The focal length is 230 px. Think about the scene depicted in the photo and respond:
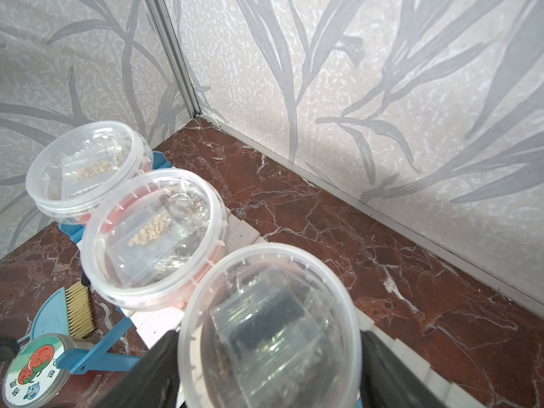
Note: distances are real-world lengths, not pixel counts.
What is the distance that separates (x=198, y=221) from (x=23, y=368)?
41.7 cm

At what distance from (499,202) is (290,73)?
40.0 centimetres

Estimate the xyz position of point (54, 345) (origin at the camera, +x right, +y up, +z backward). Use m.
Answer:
(-0.311, -0.189, -0.326)

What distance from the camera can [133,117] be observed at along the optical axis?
2.142 ft

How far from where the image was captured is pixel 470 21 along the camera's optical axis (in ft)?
0.861

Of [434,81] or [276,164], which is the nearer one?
[434,81]

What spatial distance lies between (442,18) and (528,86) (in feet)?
0.388

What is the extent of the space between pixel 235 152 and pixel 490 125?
1.652 feet

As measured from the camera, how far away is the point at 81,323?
16.32 inches

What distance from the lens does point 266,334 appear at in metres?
0.087

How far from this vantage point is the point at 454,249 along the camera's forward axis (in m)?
0.459

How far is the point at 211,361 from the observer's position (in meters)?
0.083

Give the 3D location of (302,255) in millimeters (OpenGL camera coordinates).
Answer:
(13, -20, -99)

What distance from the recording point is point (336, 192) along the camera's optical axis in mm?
548

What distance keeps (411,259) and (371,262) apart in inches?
2.97

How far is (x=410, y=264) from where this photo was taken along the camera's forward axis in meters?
0.440

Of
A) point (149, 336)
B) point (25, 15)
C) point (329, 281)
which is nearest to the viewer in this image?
point (329, 281)

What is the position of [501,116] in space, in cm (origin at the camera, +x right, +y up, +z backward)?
(28.4, 10.1, -29.6)

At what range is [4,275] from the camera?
1.594 feet

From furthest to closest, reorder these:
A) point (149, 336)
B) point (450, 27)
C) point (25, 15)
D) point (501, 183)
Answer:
point (25, 15) → point (501, 183) → point (450, 27) → point (149, 336)

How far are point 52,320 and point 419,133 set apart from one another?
0.707 meters

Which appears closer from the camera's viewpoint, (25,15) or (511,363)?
(511,363)
